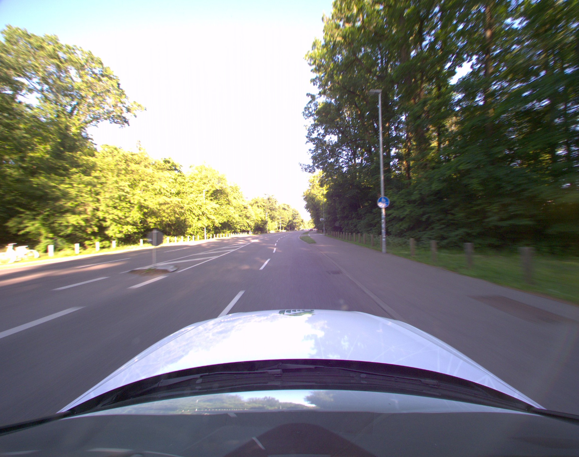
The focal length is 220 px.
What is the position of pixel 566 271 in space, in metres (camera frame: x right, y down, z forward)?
(7.19, 1.14, 5.71)

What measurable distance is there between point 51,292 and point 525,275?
11.4 m

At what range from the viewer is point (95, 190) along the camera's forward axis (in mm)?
21493

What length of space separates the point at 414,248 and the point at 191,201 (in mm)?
33610

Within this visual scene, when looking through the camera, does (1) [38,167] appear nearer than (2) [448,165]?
No

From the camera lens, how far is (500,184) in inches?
408

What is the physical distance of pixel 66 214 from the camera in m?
18.5

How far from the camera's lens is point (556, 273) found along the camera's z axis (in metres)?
5.50

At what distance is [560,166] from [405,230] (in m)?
8.25

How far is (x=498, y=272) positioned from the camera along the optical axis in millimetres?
5605

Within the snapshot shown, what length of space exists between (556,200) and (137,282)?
13386 millimetres

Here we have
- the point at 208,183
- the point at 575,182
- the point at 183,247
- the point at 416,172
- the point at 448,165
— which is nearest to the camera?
the point at 575,182

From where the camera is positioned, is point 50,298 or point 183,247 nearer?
point 50,298

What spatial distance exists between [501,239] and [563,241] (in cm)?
192

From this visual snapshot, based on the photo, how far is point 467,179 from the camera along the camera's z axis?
10.5 meters

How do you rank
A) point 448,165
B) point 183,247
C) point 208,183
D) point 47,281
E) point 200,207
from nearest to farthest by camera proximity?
point 47,281
point 448,165
point 183,247
point 200,207
point 208,183

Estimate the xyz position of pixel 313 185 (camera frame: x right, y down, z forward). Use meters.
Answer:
(5.77, -12.23, 64.16)

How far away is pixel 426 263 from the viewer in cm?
797

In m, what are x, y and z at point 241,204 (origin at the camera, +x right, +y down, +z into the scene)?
(-14.47, -6.11, 60.05)

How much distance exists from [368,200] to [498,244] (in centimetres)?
1695

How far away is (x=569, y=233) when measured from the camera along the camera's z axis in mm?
8005

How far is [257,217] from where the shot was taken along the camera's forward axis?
73385 millimetres

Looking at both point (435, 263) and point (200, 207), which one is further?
point (200, 207)
